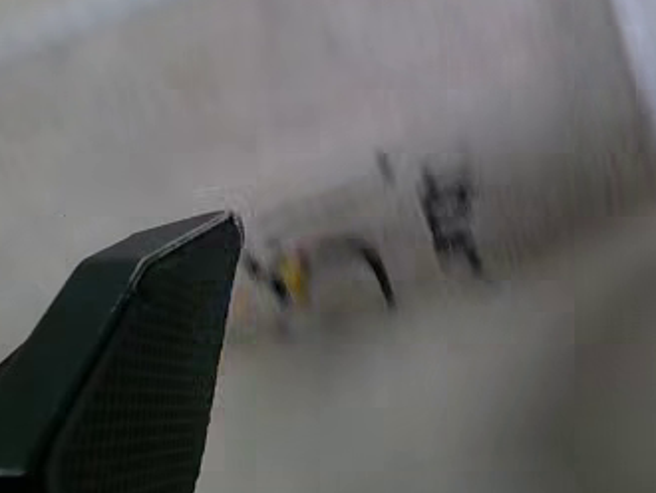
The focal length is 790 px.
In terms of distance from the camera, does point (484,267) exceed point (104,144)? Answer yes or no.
No.
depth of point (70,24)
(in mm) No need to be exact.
218 millimetres.
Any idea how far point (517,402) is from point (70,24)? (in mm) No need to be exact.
163 millimetres.
